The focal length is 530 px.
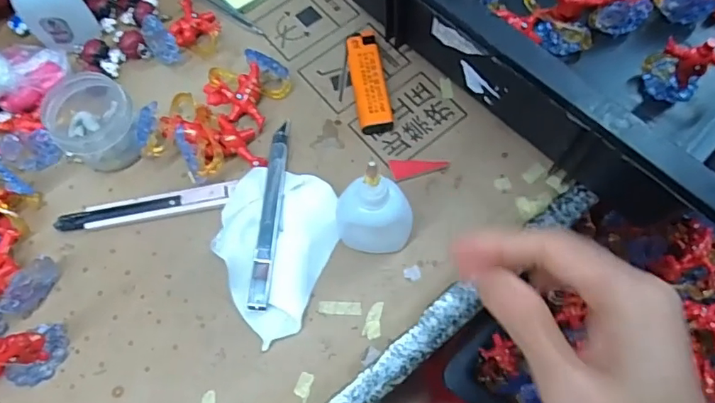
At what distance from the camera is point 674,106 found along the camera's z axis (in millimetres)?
375

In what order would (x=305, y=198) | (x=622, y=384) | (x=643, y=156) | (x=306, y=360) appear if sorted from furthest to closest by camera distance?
(x=305, y=198) > (x=306, y=360) > (x=643, y=156) > (x=622, y=384)

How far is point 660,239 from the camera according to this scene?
50.3 cm

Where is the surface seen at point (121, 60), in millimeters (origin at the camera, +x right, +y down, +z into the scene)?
(-181, -108, 404)

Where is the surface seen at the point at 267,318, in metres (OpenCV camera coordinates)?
(-0.054, 0.071, 0.317)

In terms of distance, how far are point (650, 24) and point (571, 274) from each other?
0.918 ft

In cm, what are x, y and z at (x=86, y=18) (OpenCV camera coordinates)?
(-20.4, -13.8, 39.7)

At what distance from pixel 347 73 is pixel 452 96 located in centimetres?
8.0

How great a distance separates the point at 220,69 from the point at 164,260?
14.5 cm

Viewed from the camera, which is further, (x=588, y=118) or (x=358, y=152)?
(x=358, y=152)

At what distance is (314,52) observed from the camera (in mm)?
405

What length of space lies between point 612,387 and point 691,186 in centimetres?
11.9

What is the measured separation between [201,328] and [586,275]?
0.740 feet

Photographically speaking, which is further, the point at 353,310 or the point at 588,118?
the point at 353,310

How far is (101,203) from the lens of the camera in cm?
35.8

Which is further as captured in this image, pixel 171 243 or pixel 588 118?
pixel 171 243

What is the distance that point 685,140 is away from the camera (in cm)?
36.8

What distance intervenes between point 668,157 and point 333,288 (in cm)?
19.7

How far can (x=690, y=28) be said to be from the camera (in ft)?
1.29

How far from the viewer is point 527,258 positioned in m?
0.23

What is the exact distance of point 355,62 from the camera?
1.264 ft

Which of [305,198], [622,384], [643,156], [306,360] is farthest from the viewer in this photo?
[305,198]

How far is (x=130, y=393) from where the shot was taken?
0.31 meters
